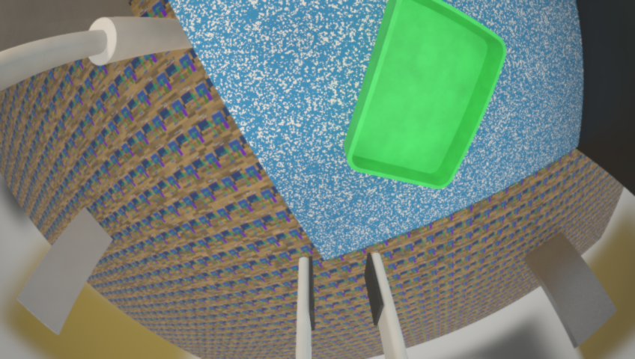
**My fingers need to get to the tray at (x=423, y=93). Left or right, up or down, forward or back, by how much each in m?**
0.169 m right, 0.050 m up and 0.290 m forward to reach the tray.

**My fingers need to get to the surface at (x=409, y=34). Left or right, up or down, forward or back, by how much each in m?**
0.136 m right, 0.144 m up and 0.285 m forward to reach the surface at (x=409, y=34).

**My fingers need to get to the surface at (x=234, y=80). Left or right, up or down, forward or back, by how much each in m?**
0.133 m left, 0.068 m up and 0.291 m forward to reach the surface at (x=234, y=80).

